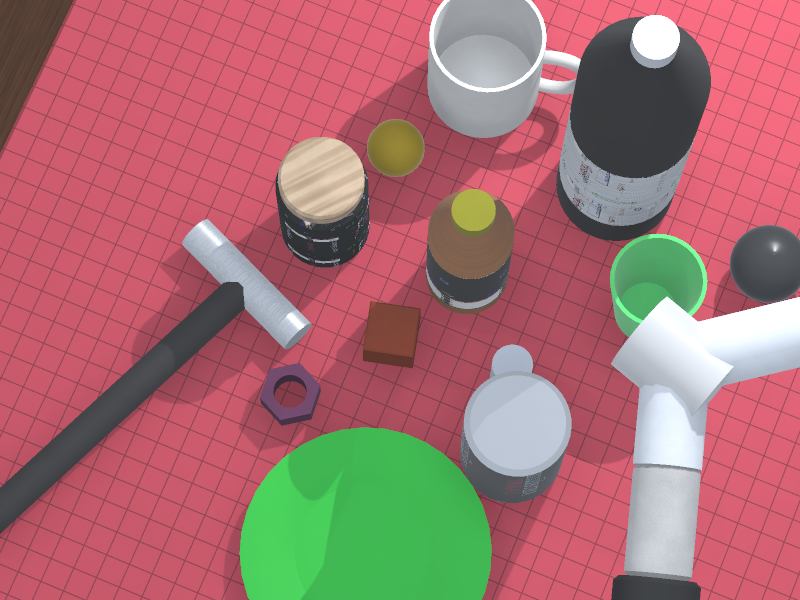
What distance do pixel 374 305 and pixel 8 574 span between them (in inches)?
12.82

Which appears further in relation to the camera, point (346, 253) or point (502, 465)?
point (346, 253)

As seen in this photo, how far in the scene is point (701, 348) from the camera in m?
1.69

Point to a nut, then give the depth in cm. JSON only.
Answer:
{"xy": [287, 376], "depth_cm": 188.3}

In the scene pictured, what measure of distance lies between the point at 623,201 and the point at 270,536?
1.137ft

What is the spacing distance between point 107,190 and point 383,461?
292mm

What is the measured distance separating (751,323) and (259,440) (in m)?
0.40

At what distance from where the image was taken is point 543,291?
6.288 feet

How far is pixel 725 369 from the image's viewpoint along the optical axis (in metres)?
1.68

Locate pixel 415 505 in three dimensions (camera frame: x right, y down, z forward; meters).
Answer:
(0.011, 0.148, 1.871)

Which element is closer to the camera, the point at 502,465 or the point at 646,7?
the point at 502,465

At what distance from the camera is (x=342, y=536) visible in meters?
1.87

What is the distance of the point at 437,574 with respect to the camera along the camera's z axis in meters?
1.86

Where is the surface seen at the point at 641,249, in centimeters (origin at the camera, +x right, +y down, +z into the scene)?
(17.2, -3.6, 185.2)

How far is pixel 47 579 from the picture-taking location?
1.86 m

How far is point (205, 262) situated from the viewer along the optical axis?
190.1 cm

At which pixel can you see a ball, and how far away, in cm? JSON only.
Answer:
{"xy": [395, 147], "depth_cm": 190.1}

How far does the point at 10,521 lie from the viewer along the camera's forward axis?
1855mm
